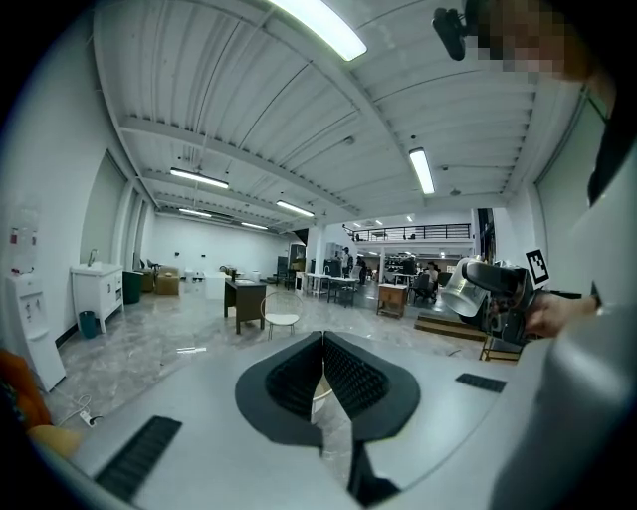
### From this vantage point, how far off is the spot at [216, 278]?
3469 mm.

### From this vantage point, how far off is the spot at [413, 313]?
3206 mm.

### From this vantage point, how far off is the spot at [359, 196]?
3572 mm.

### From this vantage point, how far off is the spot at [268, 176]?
2925 mm.

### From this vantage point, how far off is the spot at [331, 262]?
5161 mm.

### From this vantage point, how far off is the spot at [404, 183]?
2682 mm.

